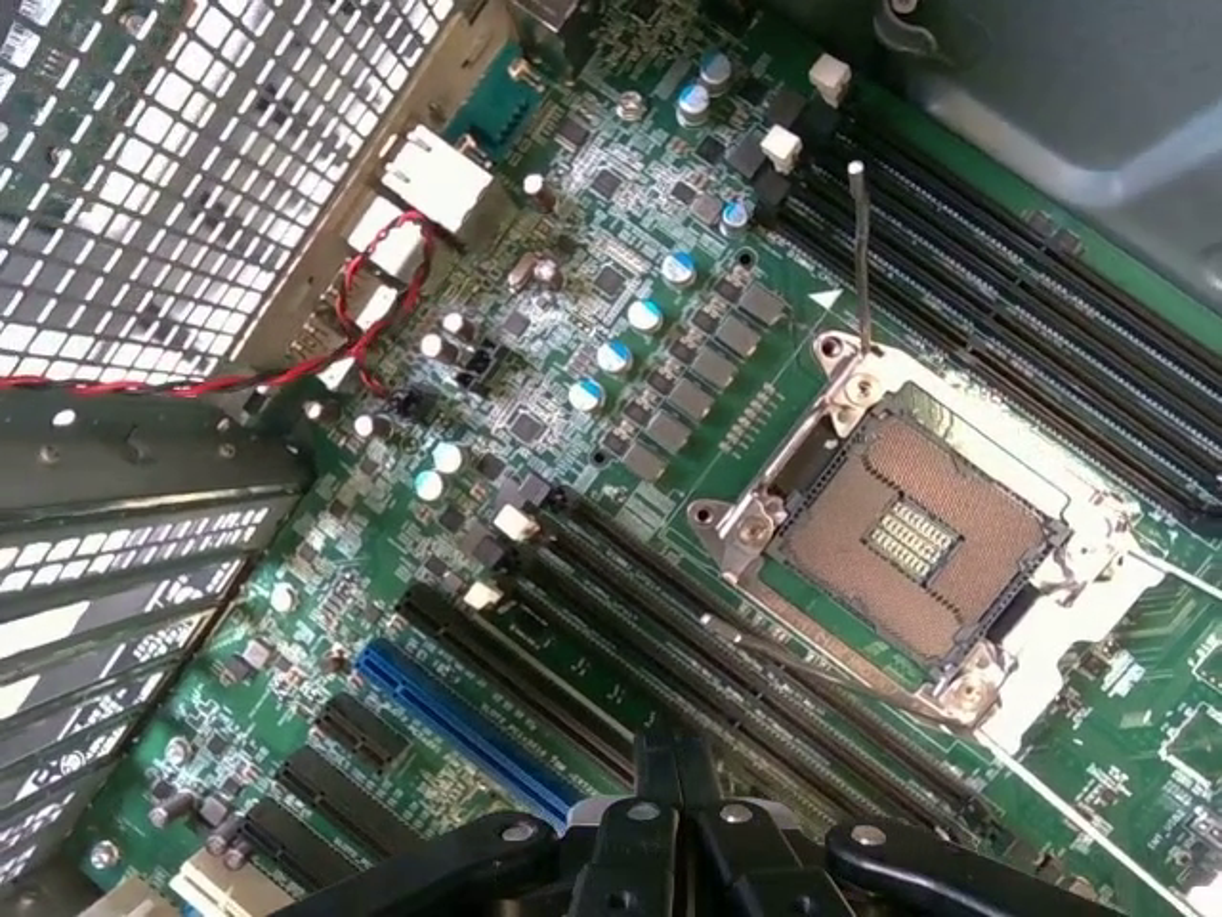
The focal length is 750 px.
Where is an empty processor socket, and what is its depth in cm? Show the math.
Pixel: (917, 535)
Edges: (827, 468), (1004, 608)
Apparent size = √((1004 − 827)² + (608 − 468)²) = 226 px
Actual size ≈ 5.8 cm
Depth = focal length × actual size ÷ apparent size = 750 × 5.8 ÷ 226 = 19.2 cm
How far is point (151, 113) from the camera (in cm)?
12.2
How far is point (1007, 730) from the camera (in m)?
0.186
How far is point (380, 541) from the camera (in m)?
0.217
